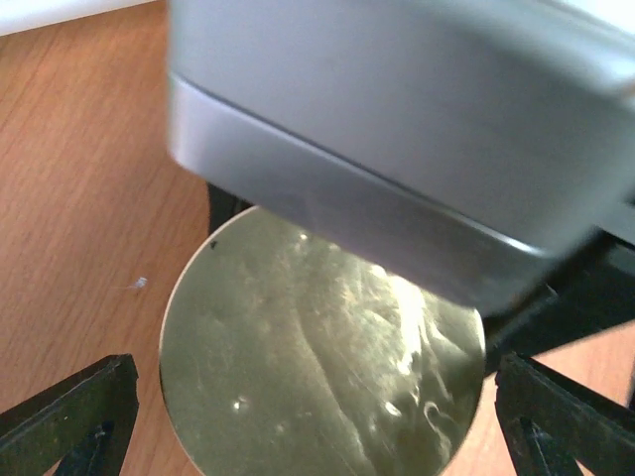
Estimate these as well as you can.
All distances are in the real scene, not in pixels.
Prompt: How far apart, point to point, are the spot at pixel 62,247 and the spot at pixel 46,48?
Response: Straight-line distance, the spot at pixel 62,247 to the spot at pixel 46,48: 9.5 cm.

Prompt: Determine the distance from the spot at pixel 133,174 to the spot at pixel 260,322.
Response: The spot at pixel 133,174 and the spot at pixel 260,322 sit about 11.2 cm from each other.

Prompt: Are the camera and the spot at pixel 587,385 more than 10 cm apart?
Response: Yes

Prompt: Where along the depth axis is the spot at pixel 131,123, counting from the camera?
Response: The spot at pixel 131,123 lies at roughly 17.5 cm from the camera.

